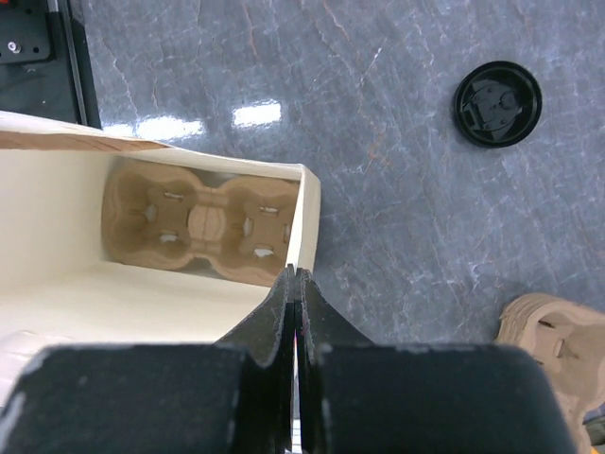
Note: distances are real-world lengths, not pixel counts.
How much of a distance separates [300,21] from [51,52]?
272mm

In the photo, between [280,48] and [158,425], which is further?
[280,48]

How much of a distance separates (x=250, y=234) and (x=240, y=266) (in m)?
0.036

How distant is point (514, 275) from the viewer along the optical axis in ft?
1.425

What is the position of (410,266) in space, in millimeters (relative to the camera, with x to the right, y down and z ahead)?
(128, 45, 431)

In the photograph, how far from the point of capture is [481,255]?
43.2 cm

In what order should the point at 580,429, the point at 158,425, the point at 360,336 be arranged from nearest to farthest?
the point at 158,425 → the point at 360,336 → the point at 580,429

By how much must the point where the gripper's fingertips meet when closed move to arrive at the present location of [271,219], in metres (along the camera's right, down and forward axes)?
(-0.028, -0.029, 0.236)

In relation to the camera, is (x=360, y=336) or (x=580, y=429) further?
(x=580, y=429)

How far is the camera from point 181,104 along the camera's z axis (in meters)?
0.411

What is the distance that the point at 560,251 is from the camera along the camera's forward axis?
17.07 inches

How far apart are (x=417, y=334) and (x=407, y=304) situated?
3.9 cm

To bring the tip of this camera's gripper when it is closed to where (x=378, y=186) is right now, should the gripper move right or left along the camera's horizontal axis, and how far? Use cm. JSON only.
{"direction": "right", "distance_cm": 9.1}

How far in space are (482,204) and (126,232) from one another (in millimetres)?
393

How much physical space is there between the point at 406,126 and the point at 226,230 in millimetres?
233

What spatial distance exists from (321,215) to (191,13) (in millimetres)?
266

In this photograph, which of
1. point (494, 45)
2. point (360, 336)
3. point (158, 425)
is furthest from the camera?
point (494, 45)

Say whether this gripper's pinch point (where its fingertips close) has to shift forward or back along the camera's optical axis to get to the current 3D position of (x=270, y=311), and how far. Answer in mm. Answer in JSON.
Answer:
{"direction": "back", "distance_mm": 49}

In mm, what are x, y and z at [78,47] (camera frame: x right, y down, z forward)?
(-245, -199, 405)

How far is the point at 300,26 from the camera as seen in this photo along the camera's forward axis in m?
0.408

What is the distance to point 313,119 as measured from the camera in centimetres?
41.6

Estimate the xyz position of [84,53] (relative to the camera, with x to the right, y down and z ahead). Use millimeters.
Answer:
(-240, -193, 406)

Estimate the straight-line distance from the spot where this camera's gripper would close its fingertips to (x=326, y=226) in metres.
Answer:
0.279

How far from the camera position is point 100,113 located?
0.410 m

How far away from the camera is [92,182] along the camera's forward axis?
13.18 inches

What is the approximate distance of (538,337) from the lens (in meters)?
0.399
